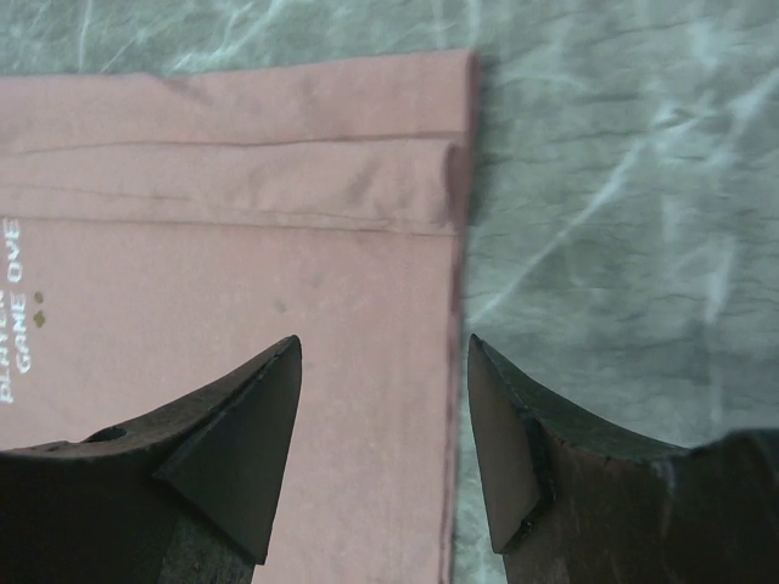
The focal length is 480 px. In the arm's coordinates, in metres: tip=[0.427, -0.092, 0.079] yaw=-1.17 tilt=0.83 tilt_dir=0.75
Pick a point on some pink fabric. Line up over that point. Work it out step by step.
Pink fabric: at (152, 273)
Going straight down, the gripper lands at: (439, 317)
Offset right in the image ~ -0.165 m
Offset up in the image ~ 0.016 m
Image right, in the arm's axes = (cos(yaw), sin(yaw)) = (cos(-1.17), sin(-1.17)) = (0.390, -0.921)
Image up, in the arm's axes = (-sin(yaw), cos(yaw)) = (0.921, 0.390)
Move = offset right * image right + offset up * image up = -0.165 * (0.390, -0.921) + 0.016 * (0.921, 0.390) = (-0.050, 0.158) m
Target = tip + move = (0.427, -0.092) + (-0.050, 0.158) = (0.377, 0.066) m
Distance to move = sqrt((-0.050)**2 + 0.158**2) = 0.166 m
Lined up to begin with (within 0.02 m)? 0.166 >= 0.02, so no
